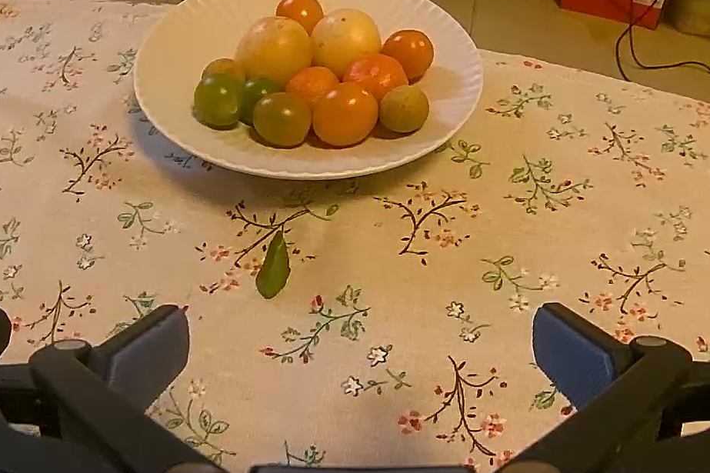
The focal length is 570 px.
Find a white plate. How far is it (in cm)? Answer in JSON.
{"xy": [205, 28], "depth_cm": 36.8}
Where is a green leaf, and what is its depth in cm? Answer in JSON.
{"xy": [273, 274], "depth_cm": 27.7}
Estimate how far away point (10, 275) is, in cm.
26.3
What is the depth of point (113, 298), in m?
0.26
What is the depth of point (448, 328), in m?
0.26
